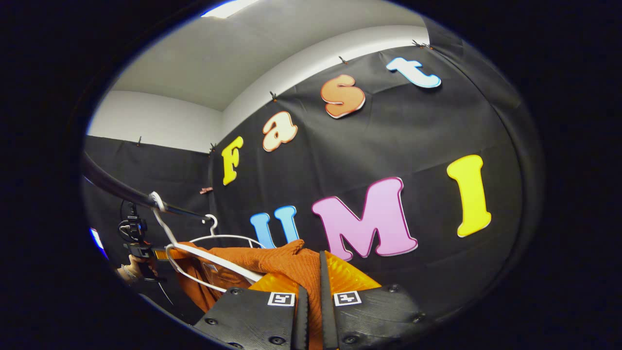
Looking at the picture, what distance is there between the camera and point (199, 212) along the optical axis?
90.8 centimetres

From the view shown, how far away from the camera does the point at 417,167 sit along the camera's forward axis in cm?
41.7

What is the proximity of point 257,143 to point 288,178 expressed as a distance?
13.66 inches

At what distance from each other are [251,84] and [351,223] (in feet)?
7.862

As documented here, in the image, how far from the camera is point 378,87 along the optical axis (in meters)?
0.510

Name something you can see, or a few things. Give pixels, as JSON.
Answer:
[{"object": "empty hanger", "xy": [218, 237]}, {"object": "white hanger", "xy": [214, 260]}, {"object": "rail", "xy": [126, 192]}, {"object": "garment", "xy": [286, 262]}]

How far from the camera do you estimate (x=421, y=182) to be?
403 millimetres

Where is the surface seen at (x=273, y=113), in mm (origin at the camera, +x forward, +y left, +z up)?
(807, 219, 433)

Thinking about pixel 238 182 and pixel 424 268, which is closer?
pixel 424 268

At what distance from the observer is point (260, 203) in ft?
2.419

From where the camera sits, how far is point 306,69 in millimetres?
1289

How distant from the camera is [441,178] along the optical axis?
14.40 inches

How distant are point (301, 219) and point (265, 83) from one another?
1.930 metres

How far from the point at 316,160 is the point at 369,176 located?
225mm

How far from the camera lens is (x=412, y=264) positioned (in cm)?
35.8

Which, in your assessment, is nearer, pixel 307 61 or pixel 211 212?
pixel 211 212

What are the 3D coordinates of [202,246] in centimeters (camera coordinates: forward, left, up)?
(80.4, 78.0, -54.4)
